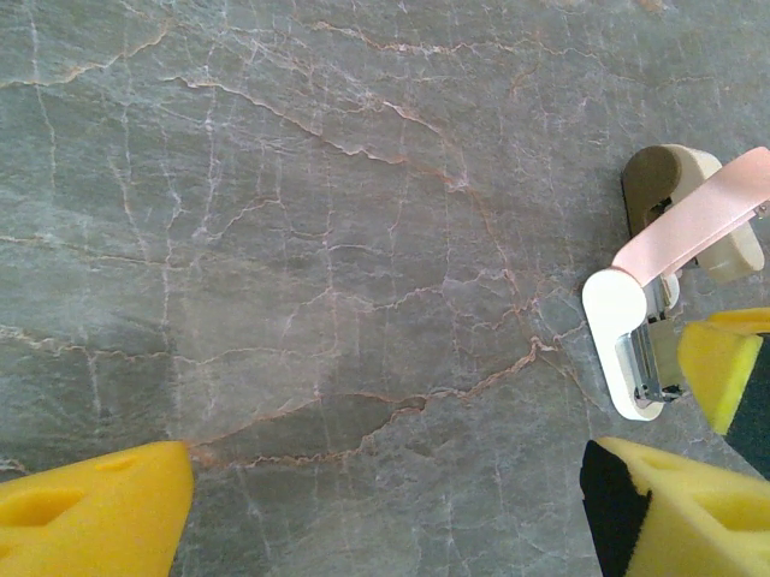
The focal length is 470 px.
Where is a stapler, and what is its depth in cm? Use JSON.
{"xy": [691, 204], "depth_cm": 16.1}
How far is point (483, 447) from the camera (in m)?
0.160
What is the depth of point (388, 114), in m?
0.163
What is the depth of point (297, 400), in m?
0.132
